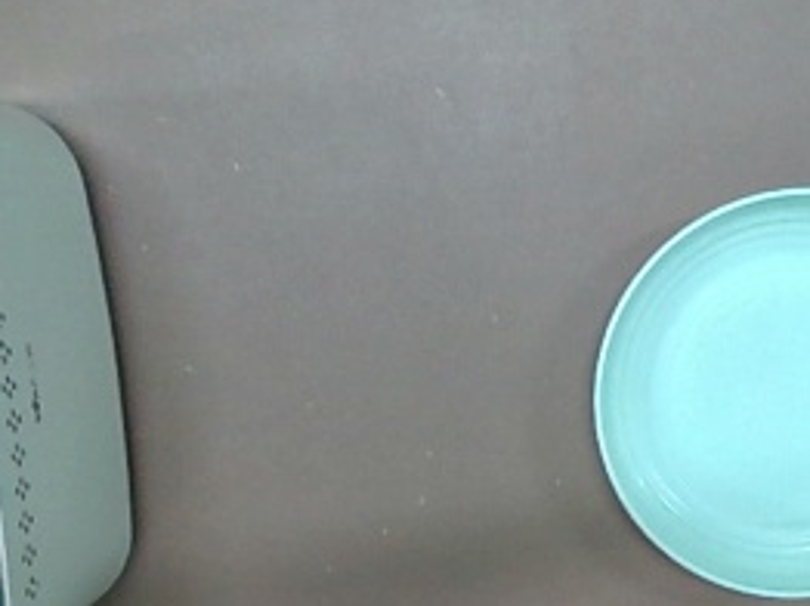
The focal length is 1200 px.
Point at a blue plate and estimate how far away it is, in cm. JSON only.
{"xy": [802, 357], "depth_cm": 59.2}
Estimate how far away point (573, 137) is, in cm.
58.1
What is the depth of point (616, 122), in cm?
58.0
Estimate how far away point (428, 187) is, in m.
0.586
